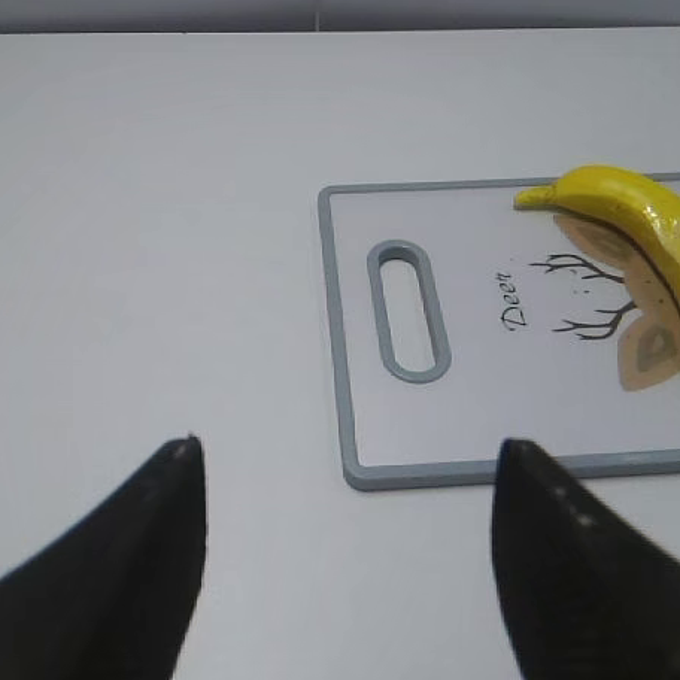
How far apart are the fingertips and the board at (346,337) in centimetres? Round it.
=> 31 cm
